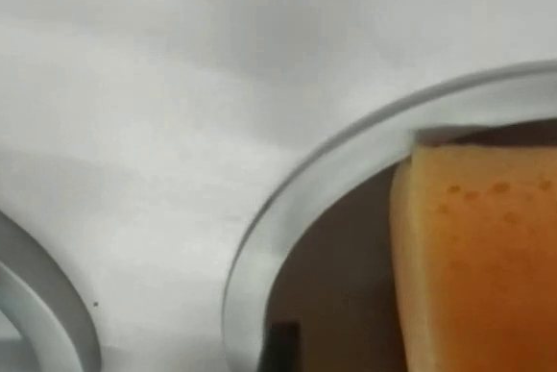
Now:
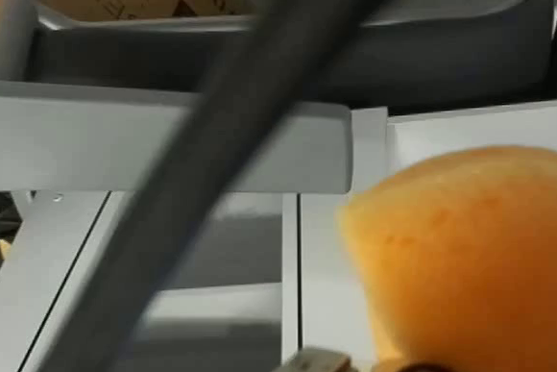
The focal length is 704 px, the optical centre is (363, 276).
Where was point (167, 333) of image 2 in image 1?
out of view
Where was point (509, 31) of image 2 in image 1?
out of view
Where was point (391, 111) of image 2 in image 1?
out of view
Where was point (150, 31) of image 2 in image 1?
out of view
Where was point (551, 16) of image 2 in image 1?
out of view
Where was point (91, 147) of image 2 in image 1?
out of view
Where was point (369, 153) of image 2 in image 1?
out of view
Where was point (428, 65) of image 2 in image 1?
out of view
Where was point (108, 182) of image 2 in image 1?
out of view
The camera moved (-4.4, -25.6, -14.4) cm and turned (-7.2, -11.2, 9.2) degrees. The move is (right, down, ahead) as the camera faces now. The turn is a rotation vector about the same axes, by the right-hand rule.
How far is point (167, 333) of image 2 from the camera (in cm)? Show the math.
Match in image 1: out of view, so can't triangulate
Depth by eye ≈ 45.5 cm
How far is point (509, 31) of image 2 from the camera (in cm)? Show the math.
Match in image 1: out of view, so can't triangulate
Depth by eye ≈ 51.3 cm
